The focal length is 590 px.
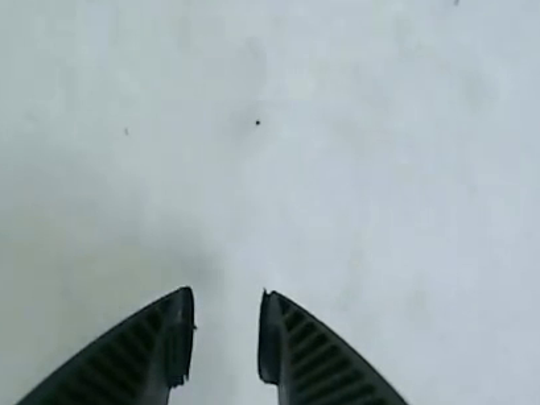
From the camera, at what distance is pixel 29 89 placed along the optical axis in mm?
161

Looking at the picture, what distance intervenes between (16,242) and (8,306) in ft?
0.060

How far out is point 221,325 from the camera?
0.569 feet

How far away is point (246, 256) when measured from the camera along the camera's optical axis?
0.175m

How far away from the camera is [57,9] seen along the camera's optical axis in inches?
6.39

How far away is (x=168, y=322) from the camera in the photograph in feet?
0.404

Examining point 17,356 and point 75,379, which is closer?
point 75,379

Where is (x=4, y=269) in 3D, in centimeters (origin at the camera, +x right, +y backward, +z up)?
(-7.3, -16.0, -1.8)

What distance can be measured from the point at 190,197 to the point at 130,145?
0.073ft

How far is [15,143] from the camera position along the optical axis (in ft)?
0.526

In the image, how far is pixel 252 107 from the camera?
0.572 ft

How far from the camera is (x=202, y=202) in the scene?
0.563 ft

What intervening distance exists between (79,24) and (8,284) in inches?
2.90

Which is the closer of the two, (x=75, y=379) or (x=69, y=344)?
(x=75, y=379)

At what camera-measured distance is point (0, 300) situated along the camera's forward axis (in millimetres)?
160

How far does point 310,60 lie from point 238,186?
0.042 metres

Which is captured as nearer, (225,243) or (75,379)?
(75,379)

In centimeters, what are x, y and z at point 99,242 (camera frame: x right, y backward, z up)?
(-4.8, -16.5, -1.1)

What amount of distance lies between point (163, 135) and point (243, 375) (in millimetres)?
75

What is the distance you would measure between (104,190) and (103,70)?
3.3 cm

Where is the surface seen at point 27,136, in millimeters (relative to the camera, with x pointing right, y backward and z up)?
(-66, -161, 18)
